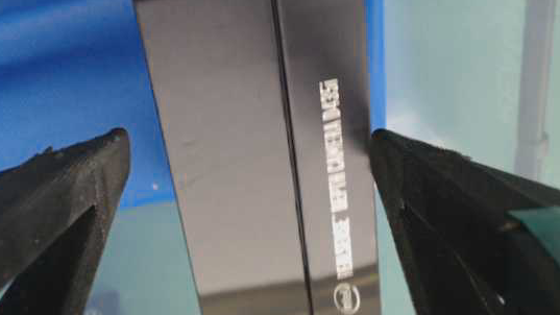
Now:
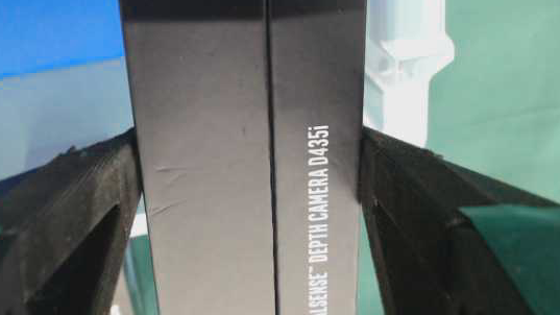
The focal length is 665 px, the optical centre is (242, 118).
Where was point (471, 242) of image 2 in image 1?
on the gripper
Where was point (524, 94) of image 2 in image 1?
out of view
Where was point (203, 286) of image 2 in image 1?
out of view
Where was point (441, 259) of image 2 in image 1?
on the gripper
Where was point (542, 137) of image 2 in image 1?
out of view
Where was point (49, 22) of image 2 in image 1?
hidden
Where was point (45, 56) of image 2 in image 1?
hidden
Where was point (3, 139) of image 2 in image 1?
out of view
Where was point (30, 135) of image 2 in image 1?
hidden
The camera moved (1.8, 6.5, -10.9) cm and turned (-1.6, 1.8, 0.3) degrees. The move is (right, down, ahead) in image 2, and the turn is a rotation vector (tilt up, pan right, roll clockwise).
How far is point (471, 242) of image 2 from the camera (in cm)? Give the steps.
Same point in image 1: it moves with the camera, so can't triangulate
Depth by eye ≈ 9.5 cm
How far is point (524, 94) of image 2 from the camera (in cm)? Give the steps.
Same point in image 1: out of view, so can't triangulate
Depth by eye ≈ 48.3 cm
